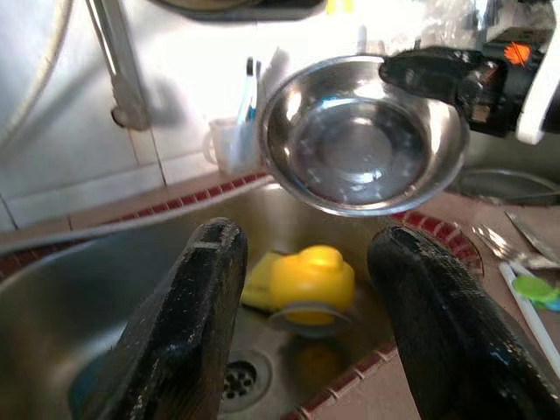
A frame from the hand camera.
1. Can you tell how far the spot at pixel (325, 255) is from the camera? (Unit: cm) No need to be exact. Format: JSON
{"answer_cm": 39}
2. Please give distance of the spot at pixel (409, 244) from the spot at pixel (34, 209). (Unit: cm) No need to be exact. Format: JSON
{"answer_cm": 49}
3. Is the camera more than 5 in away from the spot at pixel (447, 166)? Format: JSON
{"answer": true}
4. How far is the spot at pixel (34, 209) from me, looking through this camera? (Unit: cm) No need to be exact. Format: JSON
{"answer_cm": 44}
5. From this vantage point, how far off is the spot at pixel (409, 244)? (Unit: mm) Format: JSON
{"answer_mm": 88}
